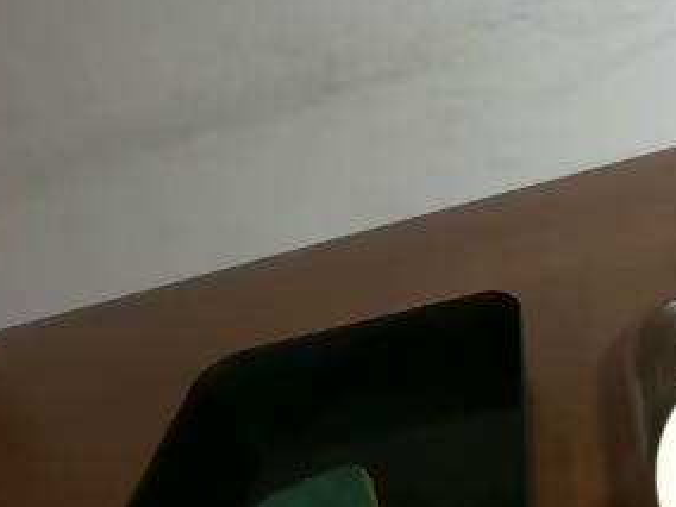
* **deeper of point [289, 241] and point [198, 346]:** point [289, 241]
* **sensor-to-point [579, 291] distance (inches):** 17.8
* **point [105, 260] → point [289, 241] length (inches):** 6.8
* **larger camera distance point [665, 67] or point [105, 260]:** point [105, 260]
